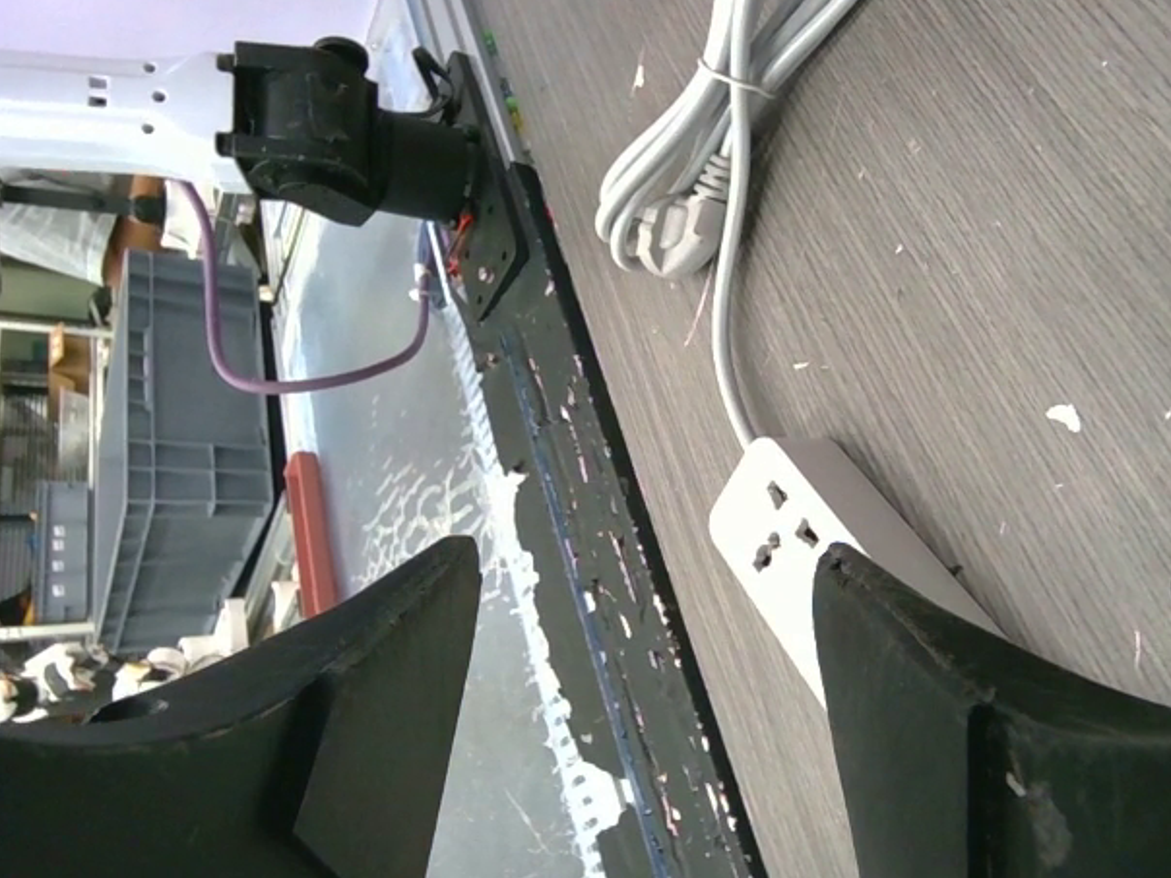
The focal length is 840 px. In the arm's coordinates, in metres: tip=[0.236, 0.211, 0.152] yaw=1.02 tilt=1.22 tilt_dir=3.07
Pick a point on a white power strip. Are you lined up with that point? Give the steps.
White power strip: at (801, 504)
Where the gripper would land if lowered vertically: (1043, 555)
Gap right in the picture ≈ -0.066 m
Gap up in the picture ≈ 0.017 m
Picture right, in the arm's axes = (cos(yaw), sin(yaw)) = (cos(1.02), sin(1.02)) = (0.523, 0.852)
Picture up, in the arm's axes = (-sin(yaw), cos(yaw)) = (-0.852, 0.523)
Move = gap right × picture right + gap up × picture up = -0.066 × (0.523, 0.852) + 0.017 × (-0.852, 0.523) = (-0.049, -0.047) m
Goal = tip + move = (0.236, 0.211) + (-0.049, -0.047) = (0.187, 0.164) m
Length of the move = √((-0.049)² + (-0.047)²) = 0.068 m
Lined up (within 0.02 m)? 0.068 ≥ 0.02, so no
